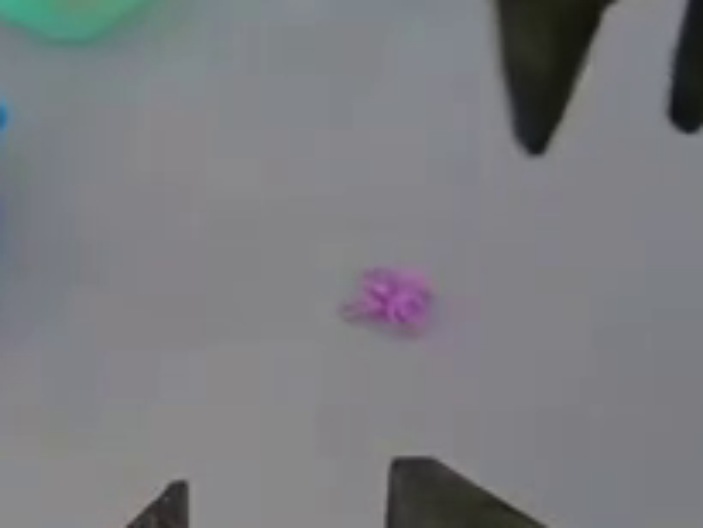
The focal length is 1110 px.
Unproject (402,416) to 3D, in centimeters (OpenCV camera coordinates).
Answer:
(1.5, 4.9, 36.3)

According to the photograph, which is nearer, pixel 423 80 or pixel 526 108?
pixel 526 108

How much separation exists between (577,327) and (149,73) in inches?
8.32

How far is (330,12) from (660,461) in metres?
0.257

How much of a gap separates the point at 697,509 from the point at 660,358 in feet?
0.188

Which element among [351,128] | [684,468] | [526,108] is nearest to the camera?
[526,108]

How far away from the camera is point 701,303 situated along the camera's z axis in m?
0.405

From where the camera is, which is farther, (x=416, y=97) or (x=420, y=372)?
(x=416, y=97)

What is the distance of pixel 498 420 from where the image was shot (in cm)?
36.4

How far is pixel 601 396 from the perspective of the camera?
1.227 feet

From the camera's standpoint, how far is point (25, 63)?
1.578 ft

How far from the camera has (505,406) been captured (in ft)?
1.211

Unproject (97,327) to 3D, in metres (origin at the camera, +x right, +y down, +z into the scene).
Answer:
(-0.089, 0.022, 0.380)

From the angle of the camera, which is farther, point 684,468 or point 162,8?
point 162,8

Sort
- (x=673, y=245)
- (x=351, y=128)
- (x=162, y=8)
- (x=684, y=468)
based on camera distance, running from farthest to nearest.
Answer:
1. (x=162, y=8)
2. (x=351, y=128)
3. (x=673, y=245)
4. (x=684, y=468)

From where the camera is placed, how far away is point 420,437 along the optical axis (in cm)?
35.8

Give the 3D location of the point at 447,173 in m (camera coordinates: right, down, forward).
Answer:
(0.035, -0.035, 0.443)

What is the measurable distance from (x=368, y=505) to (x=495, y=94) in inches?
8.11

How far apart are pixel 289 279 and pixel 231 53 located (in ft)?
0.446

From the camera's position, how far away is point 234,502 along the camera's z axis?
13.23 inches

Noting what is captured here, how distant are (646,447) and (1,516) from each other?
0.201 m

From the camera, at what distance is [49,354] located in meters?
0.370

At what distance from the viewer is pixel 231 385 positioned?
0.366m
